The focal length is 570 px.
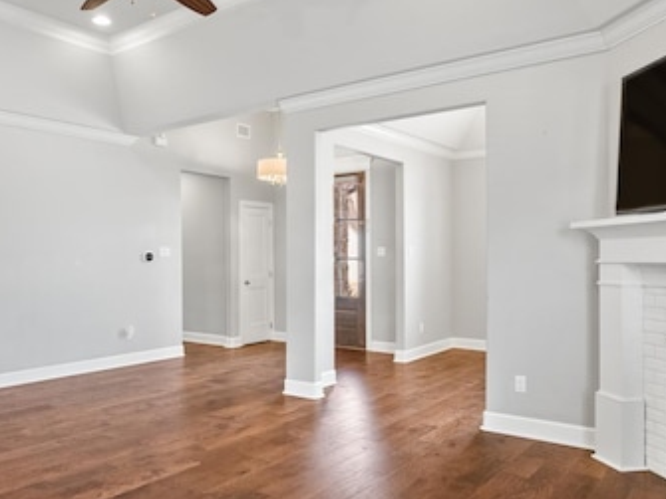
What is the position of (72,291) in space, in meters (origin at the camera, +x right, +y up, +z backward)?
(-2.94, -0.47, -6.08)

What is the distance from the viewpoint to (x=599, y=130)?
3.96 m

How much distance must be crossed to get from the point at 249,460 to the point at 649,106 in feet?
10.4

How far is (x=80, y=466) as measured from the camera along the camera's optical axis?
11.1 feet

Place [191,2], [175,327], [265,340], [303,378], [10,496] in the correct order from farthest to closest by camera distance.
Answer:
[265,340] > [175,327] > [303,378] > [191,2] > [10,496]

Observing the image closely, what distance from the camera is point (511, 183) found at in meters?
4.29

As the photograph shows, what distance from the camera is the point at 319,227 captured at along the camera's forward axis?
5.34m

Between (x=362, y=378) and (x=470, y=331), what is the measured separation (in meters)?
2.54

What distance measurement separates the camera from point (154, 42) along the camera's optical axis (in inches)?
217

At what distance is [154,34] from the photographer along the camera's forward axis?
5423 mm

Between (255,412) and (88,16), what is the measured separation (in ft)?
12.9

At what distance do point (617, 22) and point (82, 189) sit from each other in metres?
5.25

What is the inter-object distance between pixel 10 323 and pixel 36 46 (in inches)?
109

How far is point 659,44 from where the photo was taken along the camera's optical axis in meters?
3.61

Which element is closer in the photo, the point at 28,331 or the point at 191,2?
the point at 191,2

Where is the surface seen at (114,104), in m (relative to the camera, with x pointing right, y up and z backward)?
(-2.54, 1.67, -6.35)

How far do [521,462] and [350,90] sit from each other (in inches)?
124

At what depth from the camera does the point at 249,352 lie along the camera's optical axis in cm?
775

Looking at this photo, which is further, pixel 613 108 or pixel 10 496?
pixel 613 108

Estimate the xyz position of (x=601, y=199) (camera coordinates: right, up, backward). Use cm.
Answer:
(170, 32, -395)

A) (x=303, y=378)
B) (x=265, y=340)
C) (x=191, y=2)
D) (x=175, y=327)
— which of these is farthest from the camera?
(x=265, y=340)

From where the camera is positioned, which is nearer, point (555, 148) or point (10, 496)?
point (10, 496)

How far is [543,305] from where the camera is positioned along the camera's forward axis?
417 cm
